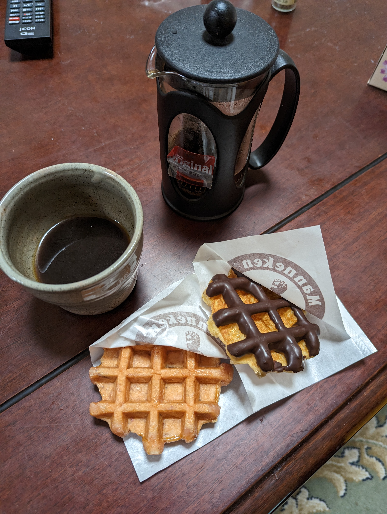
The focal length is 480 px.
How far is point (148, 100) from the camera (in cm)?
45.9
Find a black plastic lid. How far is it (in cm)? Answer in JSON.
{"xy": [217, 50], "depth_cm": 29.1}
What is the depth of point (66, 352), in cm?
33.2
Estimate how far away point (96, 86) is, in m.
0.469
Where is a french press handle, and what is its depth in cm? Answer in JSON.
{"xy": [281, 113], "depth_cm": 37.3}
